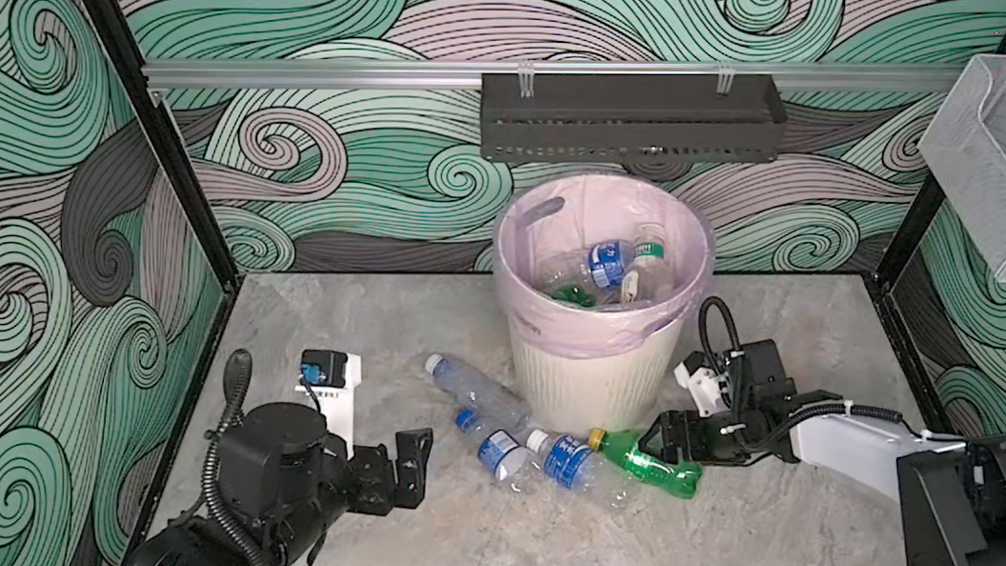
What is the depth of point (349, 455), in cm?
59.1
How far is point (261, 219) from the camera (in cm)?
118.8
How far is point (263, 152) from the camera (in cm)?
108.9
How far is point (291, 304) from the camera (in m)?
1.195
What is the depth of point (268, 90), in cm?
100.7
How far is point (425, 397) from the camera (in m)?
1.067
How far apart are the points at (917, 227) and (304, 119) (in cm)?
100.7
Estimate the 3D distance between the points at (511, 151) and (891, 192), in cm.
63.6
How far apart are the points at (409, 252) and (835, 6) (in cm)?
75.1
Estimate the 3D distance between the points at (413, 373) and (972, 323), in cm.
86.0
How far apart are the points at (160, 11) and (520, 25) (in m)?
0.477
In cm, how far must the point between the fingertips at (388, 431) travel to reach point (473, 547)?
29.5
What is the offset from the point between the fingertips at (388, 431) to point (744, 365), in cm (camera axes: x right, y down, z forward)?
38.8, -6.1, 9.6
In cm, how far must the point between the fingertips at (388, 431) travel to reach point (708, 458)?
40.6
